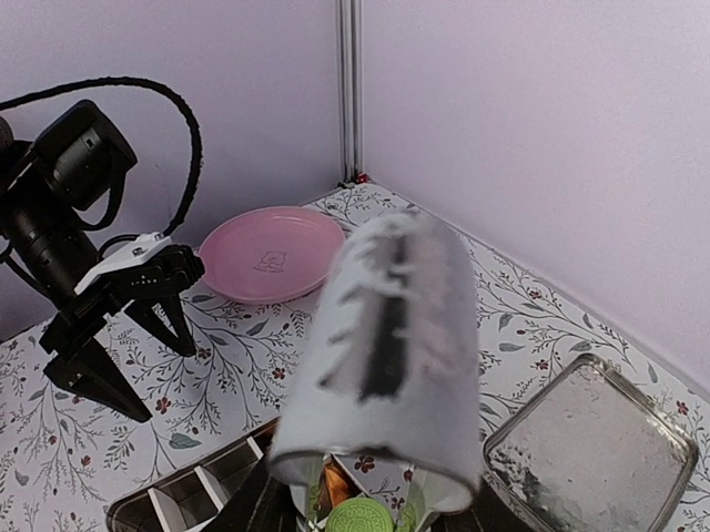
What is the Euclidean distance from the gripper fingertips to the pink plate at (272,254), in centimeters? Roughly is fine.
About 43 cm.
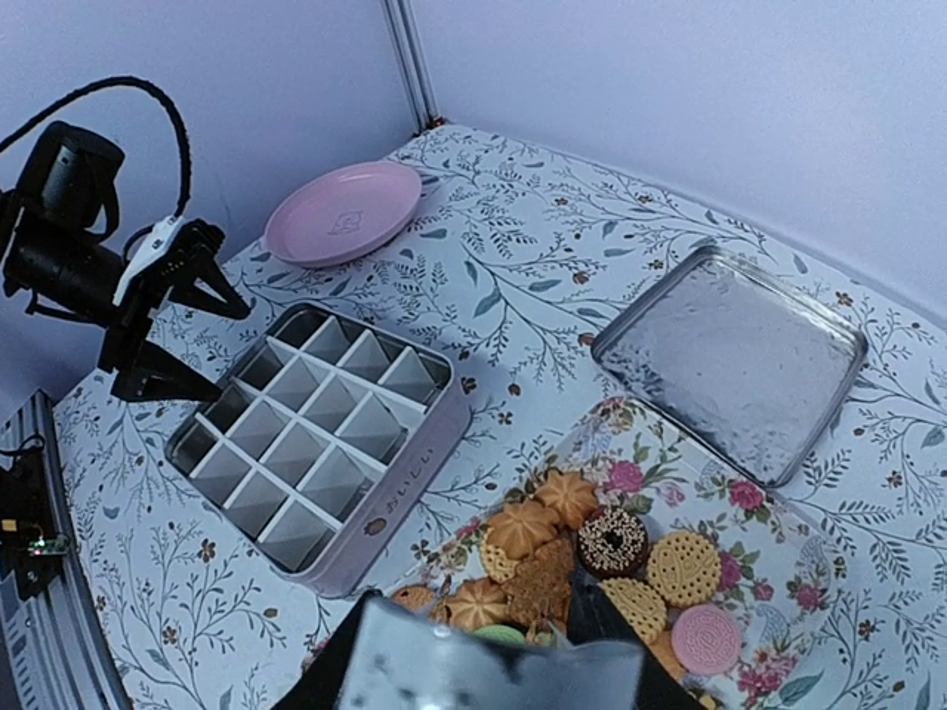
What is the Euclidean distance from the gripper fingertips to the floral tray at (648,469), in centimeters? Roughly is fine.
About 26 cm.
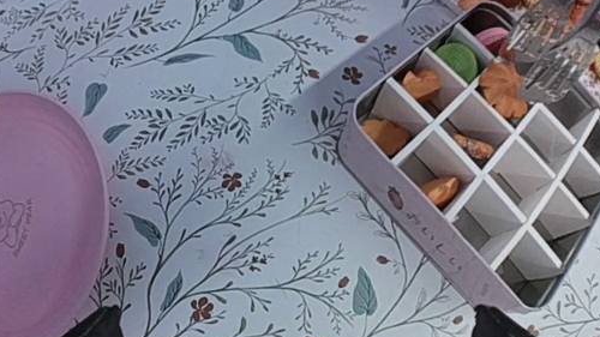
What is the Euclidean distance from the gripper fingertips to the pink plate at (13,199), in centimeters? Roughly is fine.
About 27 cm.
